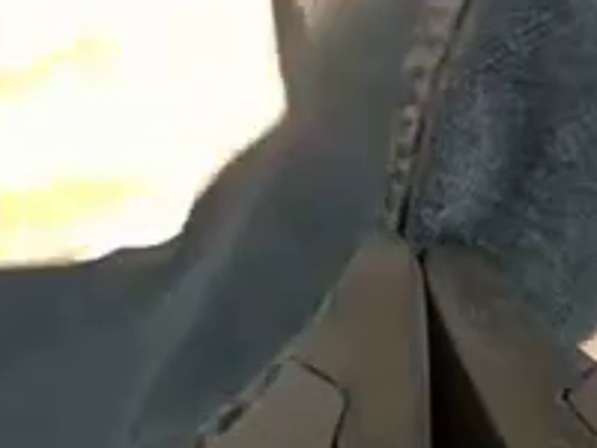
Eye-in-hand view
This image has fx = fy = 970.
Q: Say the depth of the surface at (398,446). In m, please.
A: Depth: 0.064 metres.
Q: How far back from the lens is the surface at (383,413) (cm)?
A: Depth: 6.8 centimetres.
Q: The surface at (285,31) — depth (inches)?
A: 15.0 inches or so.
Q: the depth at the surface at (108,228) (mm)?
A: 345 millimetres or so.
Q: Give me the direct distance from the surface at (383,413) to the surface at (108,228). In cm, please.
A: Estimated: 28.7 centimetres.
